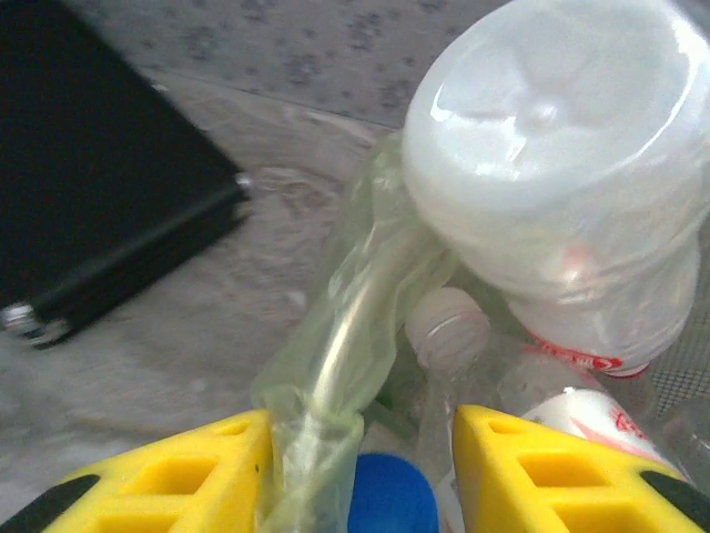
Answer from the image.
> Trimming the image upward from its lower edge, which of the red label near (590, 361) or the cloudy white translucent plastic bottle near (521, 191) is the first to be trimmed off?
the red label
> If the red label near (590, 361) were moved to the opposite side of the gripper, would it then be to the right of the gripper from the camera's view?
no
